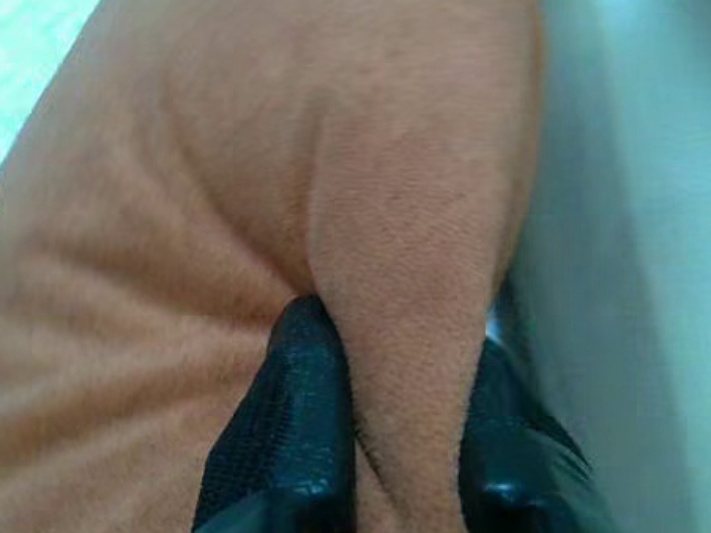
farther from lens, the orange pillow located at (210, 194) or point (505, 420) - the orange pillow located at (210, 194)
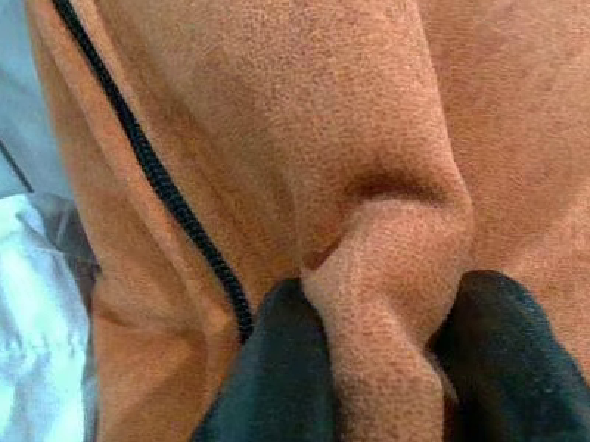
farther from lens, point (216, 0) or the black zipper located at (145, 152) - the black zipper located at (145, 152)
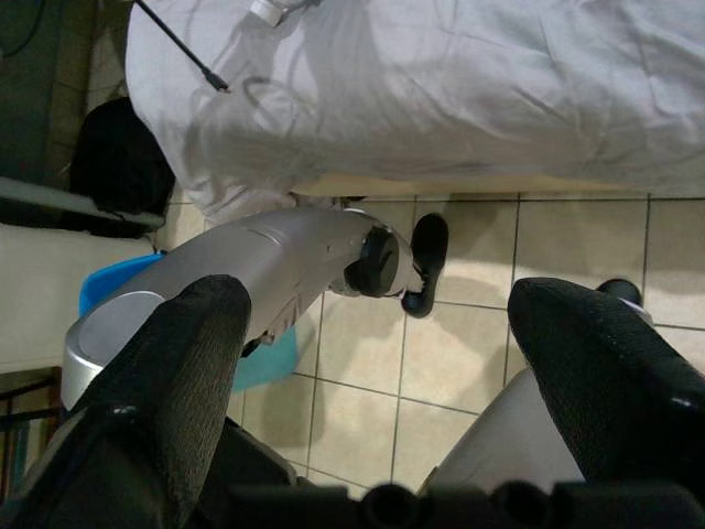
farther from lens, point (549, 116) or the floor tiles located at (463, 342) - the floor tiles located at (463, 342)
